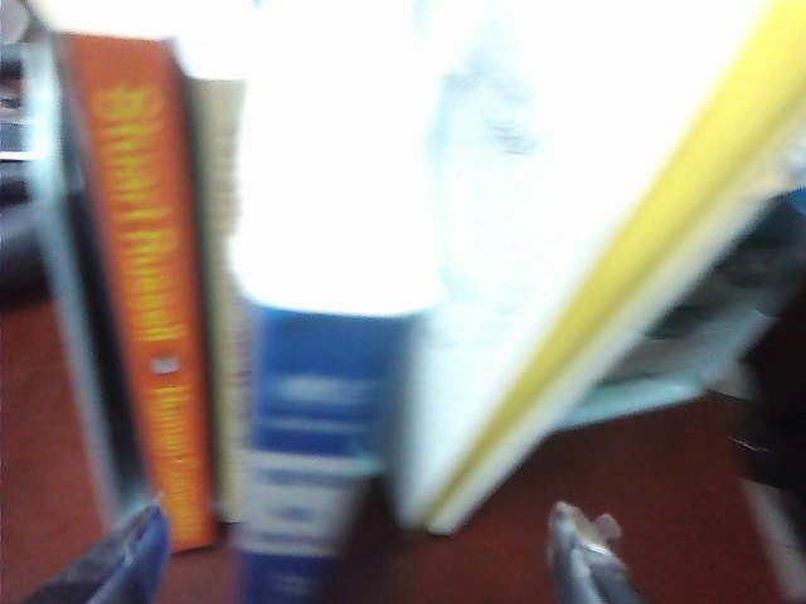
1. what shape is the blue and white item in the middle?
Tall, upright rectangular block
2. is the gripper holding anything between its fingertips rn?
No, the fingertips are apart with nothing gripped between them.
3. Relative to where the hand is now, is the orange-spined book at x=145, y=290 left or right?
left
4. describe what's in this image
A blurry, overexposed close-up of a row of books standing on a dark red surface, some of them leaning, with gripper tips at the bottom edge.
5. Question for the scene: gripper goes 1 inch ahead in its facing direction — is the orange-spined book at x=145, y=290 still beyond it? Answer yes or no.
yes
